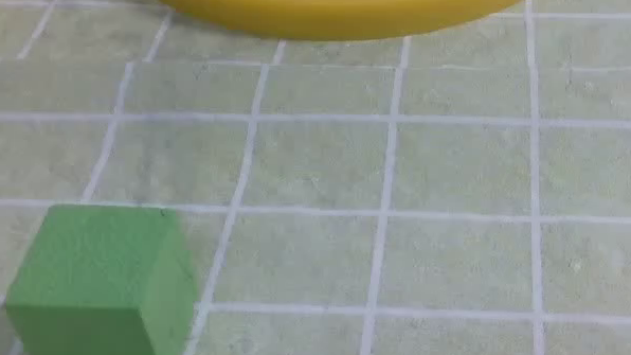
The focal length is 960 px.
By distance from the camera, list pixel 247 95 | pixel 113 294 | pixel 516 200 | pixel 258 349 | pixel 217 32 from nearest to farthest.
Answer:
pixel 113 294
pixel 258 349
pixel 516 200
pixel 247 95
pixel 217 32

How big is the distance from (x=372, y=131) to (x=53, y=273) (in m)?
0.122

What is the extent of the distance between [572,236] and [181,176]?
12.8 centimetres

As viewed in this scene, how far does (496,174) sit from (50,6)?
205mm

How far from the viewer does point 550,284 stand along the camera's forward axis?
0.894 ft

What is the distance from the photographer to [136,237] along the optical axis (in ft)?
0.835

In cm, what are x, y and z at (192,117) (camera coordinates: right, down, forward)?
(-4.2, -2.1, 34.0)

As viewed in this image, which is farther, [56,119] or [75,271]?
[56,119]

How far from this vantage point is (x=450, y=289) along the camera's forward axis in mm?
275

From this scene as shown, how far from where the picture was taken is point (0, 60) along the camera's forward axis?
37.3 cm

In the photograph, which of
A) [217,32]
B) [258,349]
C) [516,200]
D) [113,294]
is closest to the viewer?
[113,294]

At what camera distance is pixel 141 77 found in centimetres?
35.7

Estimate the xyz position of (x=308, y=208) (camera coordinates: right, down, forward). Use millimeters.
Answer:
(-2, 10, 306)

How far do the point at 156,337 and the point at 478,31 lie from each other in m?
0.187

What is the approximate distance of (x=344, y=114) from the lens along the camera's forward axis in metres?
0.333

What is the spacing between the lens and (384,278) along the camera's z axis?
0.281 meters

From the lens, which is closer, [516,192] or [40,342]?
[40,342]

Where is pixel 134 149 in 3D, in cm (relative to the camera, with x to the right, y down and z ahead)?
(-6.0, -0.9, 33.4)

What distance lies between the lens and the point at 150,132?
1.110ft

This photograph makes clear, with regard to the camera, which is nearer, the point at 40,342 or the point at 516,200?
the point at 40,342

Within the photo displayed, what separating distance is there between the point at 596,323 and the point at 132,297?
0.124m

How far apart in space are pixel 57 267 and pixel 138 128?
100mm

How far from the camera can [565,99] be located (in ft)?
1.074
